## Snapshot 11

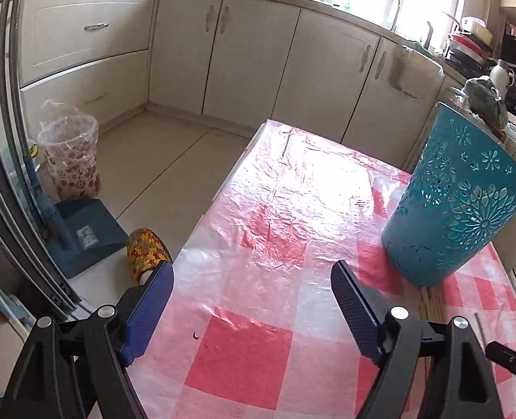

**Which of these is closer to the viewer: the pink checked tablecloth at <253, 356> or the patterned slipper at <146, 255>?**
The pink checked tablecloth

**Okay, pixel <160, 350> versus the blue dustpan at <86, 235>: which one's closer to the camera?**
Pixel <160, 350>

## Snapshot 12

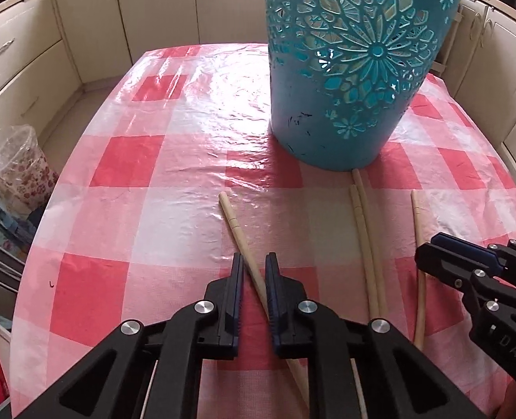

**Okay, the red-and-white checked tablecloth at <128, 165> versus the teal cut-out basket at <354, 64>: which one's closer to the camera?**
The teal cut-out basket

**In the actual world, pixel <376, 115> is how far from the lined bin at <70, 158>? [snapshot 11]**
About 50.6 inches

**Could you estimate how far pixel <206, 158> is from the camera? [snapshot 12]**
About 6.9 inches

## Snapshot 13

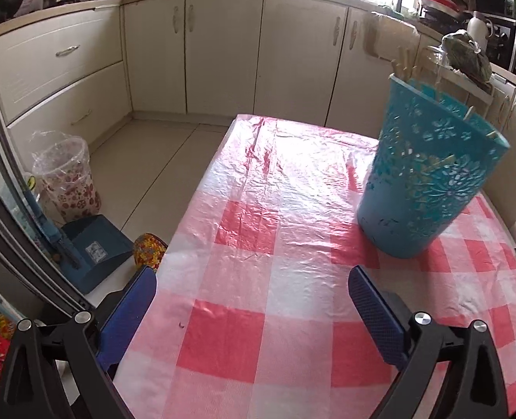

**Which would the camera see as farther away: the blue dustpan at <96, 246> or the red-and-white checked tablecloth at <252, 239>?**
The blue dustpan

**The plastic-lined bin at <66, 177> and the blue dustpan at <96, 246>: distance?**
About 9.8 inches

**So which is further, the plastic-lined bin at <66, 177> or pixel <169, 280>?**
The plastic-lined bin at <66, 177>

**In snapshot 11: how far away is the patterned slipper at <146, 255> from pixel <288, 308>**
About 18.5 inches

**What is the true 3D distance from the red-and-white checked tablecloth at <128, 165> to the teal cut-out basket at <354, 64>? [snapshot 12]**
About 6.7 inches

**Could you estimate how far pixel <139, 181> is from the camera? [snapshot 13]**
About 36.3 inches

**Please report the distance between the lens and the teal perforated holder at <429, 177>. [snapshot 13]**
About 6.1 inches

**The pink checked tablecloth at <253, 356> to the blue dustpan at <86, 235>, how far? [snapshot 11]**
About 27.7 inches

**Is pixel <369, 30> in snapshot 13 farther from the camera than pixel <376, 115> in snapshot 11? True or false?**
False

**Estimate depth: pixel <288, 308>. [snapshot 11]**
About 6.3 inches

